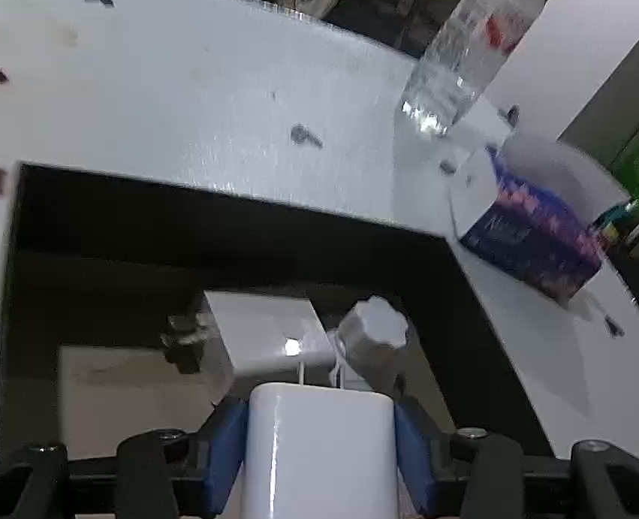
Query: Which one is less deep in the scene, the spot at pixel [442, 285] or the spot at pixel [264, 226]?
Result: spot at pixel [264, 226]
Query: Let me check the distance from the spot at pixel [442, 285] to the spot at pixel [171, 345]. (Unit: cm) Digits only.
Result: 12.7
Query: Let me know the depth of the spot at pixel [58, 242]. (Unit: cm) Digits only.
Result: 19.9
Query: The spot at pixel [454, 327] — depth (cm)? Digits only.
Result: 25.3
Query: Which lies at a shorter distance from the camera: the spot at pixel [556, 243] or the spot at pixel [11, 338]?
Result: spot at pixel [11, 338]
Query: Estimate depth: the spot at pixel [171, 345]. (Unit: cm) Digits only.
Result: 22.5
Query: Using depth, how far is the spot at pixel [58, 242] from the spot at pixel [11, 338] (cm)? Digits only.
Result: 4.2
